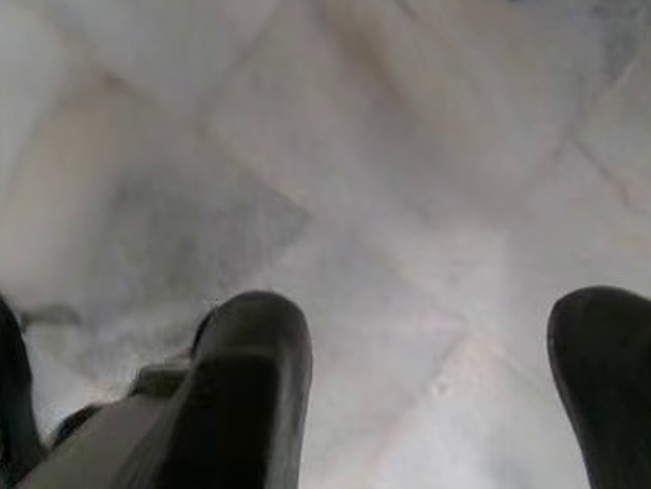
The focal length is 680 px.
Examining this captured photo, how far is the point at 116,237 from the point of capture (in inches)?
24.32

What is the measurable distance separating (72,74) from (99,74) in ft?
0.079

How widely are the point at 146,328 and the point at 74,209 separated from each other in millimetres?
126

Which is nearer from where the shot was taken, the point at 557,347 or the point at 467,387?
the point at 557,347

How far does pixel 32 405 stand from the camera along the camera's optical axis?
2.031 feet

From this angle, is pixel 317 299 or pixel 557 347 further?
pixel 317 299

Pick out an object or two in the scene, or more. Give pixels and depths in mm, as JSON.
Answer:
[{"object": "floor", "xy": [359, 121], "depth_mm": 603}]

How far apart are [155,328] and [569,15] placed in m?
0.458

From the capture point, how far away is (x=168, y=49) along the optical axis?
1.979 feet

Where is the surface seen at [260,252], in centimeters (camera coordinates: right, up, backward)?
(-5.8, -0.8, -61.5)

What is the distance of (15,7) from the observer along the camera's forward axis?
1.984ft

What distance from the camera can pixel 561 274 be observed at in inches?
23.92

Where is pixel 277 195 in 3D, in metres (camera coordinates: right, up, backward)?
(-0.043, 0.043, -0.610)

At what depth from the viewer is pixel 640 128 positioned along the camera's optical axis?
1.950 ft

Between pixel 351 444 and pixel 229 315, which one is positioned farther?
pixel 351 444

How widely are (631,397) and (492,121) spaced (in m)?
0.549

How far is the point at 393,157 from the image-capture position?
604 millimetres

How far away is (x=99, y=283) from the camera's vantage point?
622 mm
